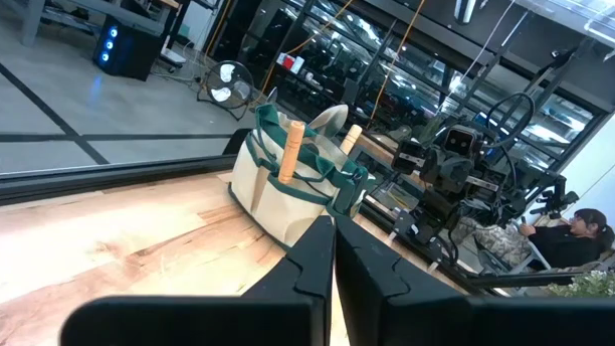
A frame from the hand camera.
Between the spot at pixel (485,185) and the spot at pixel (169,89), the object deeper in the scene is the spot at pixel (169,89).
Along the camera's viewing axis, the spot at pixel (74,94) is 2.44 meters out.
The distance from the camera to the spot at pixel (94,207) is 0.34 meters.
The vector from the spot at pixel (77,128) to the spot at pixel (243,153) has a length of 2.12 meters.
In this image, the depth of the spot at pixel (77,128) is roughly 2.06 meters.
